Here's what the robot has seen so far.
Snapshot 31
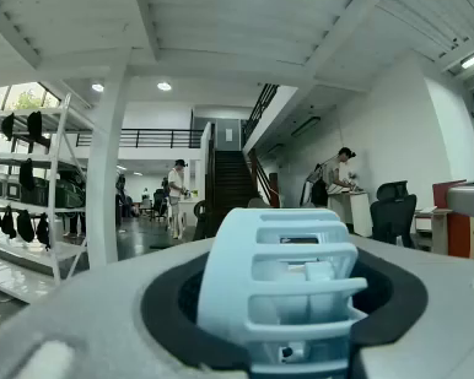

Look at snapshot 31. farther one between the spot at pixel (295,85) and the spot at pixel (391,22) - the spot at pixel (295,85)
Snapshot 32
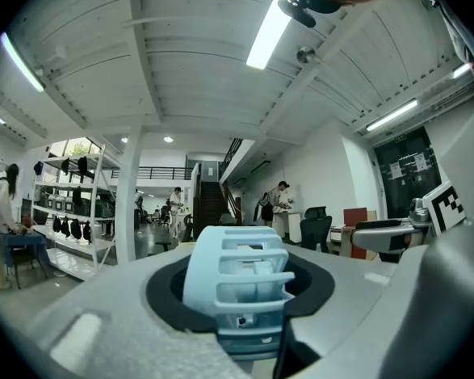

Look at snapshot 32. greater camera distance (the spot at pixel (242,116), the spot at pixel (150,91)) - the spot at pixel (242,116)
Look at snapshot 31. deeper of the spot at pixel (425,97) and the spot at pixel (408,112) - the spot at pixel (408,112)
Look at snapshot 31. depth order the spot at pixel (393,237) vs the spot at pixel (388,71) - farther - the spot at pixel (388,71)
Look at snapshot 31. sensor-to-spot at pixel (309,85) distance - 2.2m
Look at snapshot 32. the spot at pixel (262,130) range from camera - 2.4m
